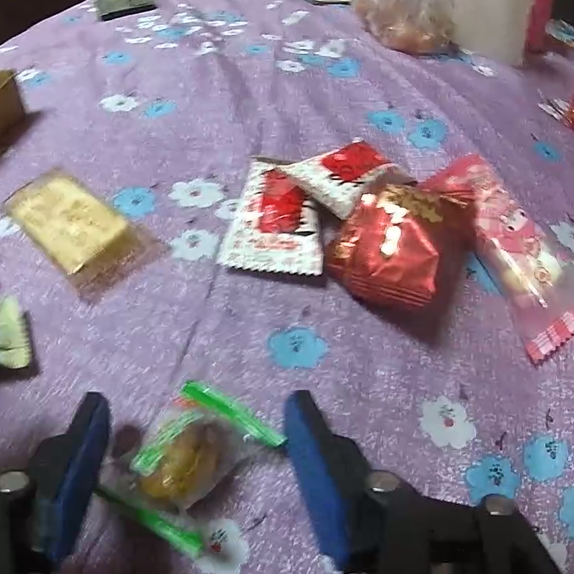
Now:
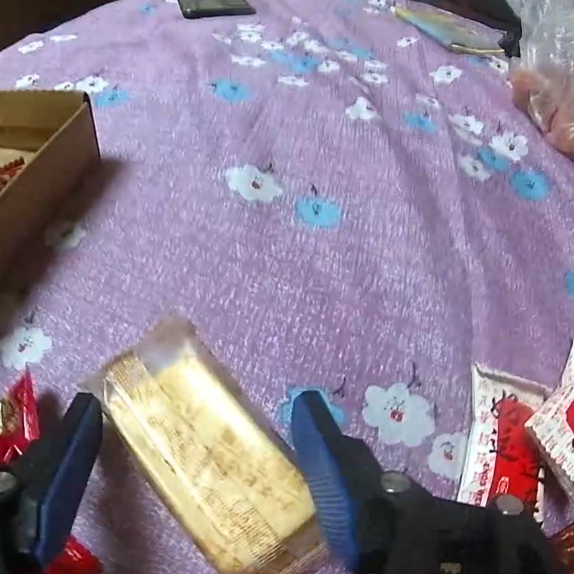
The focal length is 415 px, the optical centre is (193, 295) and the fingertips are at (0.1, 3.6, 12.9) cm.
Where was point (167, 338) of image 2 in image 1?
[50, 174]
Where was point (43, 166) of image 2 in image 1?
out of view
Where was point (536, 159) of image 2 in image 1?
[355, 53]
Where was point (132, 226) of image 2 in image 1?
[41, 140]
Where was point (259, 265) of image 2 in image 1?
[115, 141]
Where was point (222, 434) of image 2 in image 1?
[73, 204]
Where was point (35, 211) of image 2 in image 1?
out of view
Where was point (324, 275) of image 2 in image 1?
[155, 137]
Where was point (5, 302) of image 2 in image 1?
out of view
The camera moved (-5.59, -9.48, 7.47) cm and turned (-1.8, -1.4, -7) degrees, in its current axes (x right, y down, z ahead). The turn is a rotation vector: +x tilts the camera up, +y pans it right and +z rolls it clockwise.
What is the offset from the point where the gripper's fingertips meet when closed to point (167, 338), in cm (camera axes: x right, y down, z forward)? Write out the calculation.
Same point in image 1: (50, 174)
Lens distortion: too large to triangulate
Depth by eye ≈ 13.8 cm
Right of the camera = (x - centre x) · depth / focal length = (167 - 193) · 13.8 / 415 = -0.9 cm
Down from the camera = (y - centre y) · depth / focal length = (338 - 295) · 13.8 / 415 = 1.4 cm
Offset = (right, down, depth) - fingertips = (-0.9, 1.4, 13.8) - (0.1, 3.6, 12.9) = (-1.0, -2.2, 0.9) cm
Between the fingers? no
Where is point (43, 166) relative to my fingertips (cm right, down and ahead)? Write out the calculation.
Same point in image 1: out of view, so can't triangulate
Depth by eye ≈ 16.6 cm
Right of the camera ≈ -6.5 cm
Down from the camera ≈ -5.6 cm
Offset = (right, down, depth) - fingertips = (-6.5, -5.6, 16.6) - (0.1, 3.6, 12.9) = (-6.6, -9.2, 3.7) cm
Between the fingers? no
